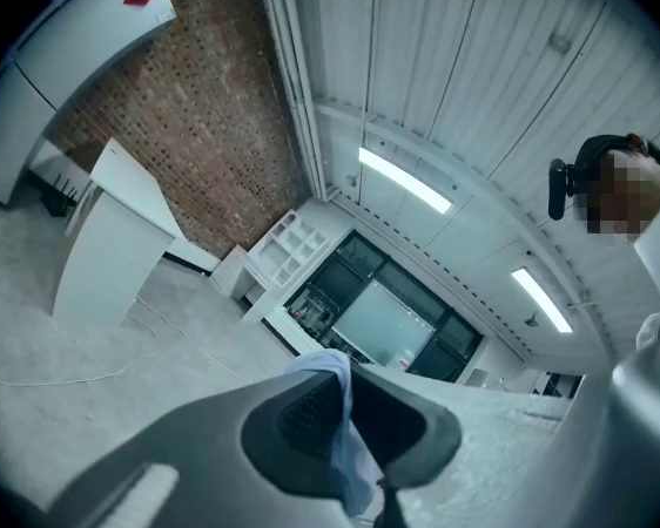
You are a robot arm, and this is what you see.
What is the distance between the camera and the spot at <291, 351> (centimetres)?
Depth: 274.1 cm.

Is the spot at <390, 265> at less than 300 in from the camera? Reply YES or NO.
YES

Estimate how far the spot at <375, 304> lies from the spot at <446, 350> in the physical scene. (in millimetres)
About 1710 mm.

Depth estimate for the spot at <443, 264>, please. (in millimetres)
The depth is 2806 mm.

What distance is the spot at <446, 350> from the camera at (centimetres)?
I'd say 277.5 cm.

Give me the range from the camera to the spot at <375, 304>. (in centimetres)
That's 323.3 cm.

